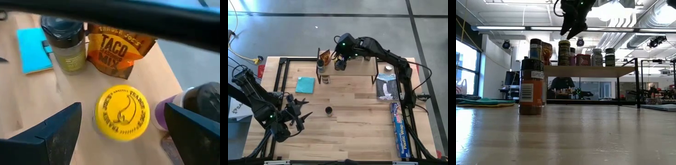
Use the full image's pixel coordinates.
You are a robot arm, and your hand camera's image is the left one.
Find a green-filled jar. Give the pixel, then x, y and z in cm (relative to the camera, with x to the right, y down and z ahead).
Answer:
(65,41), at (-4.6, -4.2, 15.2)

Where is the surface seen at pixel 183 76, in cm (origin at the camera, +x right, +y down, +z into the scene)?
(67.0, -5.7, 136.1)

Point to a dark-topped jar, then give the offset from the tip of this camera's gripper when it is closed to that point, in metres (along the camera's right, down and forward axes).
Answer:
(210,103), offset (0.082, 0.000, 0.026)

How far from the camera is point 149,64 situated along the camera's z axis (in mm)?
265

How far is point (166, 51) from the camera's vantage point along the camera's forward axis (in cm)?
143.0

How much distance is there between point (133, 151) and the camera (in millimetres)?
216

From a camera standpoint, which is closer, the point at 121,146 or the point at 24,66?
the point at 121,146

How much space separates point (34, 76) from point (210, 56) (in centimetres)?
164.1

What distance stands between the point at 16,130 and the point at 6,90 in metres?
0.103

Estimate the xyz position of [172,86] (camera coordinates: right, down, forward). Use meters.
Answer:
(0.107, 0.007, 0.257)

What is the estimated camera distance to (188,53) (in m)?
1.457

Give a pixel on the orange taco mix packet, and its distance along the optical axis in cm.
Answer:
(117,48), 17.5 cm

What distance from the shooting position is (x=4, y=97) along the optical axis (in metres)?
0.355

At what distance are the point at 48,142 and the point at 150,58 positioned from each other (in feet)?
0.791

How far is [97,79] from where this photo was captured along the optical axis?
0.244 meters

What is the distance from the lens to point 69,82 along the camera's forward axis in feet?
0.776

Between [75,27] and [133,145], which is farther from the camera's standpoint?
[133,145]

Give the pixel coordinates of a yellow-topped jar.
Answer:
[121,111]

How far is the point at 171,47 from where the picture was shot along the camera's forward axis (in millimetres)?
1455

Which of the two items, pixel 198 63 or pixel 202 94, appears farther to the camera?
pixel 198 63

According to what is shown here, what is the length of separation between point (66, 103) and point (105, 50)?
0.333 ft
